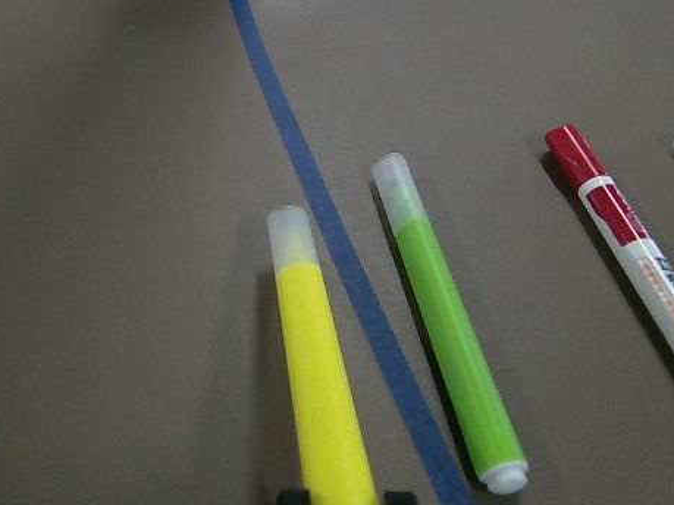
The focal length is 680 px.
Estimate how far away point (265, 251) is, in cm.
26.6
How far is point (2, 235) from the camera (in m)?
0.266
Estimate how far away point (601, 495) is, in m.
0.209
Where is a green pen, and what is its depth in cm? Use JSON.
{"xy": [495, 449], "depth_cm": 20.7}
